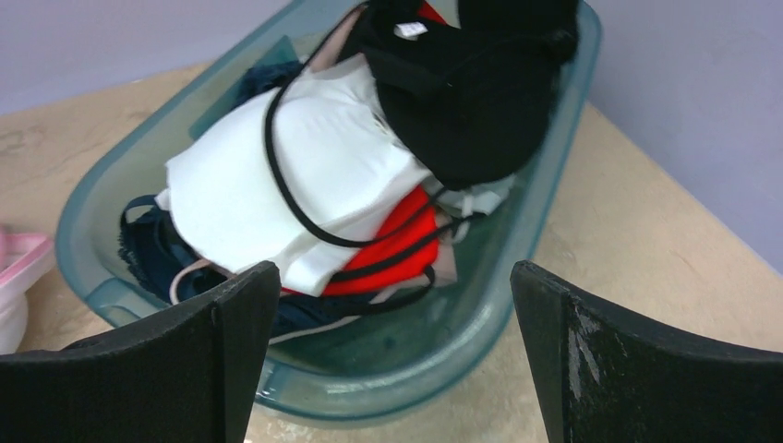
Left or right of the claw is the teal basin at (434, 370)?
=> Right
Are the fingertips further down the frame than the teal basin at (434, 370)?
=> No
